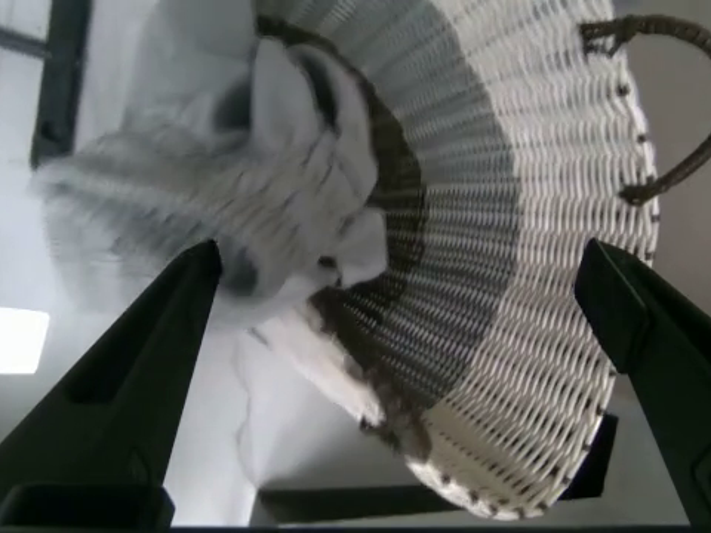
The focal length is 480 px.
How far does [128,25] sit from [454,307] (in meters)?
0.52

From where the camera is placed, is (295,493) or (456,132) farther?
(295,493)

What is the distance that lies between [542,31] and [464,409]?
0.35 m

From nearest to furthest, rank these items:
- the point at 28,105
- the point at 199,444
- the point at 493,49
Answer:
the point at 493,49
the point at 28,105
the point at 199,444

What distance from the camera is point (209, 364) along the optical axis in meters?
0.68

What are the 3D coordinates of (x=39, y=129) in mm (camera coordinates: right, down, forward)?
(-360, -156, 543)

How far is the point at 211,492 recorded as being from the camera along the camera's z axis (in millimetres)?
704

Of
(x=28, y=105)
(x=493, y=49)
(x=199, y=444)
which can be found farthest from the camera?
(x=199, y=444)

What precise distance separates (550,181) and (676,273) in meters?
0.54

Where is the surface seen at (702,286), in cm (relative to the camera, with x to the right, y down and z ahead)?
(59.1, 3.4, 79.5)

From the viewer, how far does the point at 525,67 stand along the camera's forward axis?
0.41 meters

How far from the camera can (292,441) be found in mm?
766

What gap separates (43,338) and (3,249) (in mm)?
113

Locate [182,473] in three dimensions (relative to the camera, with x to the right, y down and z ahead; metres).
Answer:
(-0.245, 0.294, 0.681)

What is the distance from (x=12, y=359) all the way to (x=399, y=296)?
46.9 centimetres

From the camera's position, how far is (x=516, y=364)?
47.1 cm

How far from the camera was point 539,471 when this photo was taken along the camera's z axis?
0.41 m

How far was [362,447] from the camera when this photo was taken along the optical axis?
83.7cm

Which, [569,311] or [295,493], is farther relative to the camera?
[295,493]

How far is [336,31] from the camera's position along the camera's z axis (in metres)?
0.52

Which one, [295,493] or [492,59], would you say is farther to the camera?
[295,493]

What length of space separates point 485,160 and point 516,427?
0.889 ft

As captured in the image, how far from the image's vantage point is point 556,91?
1.309 feet
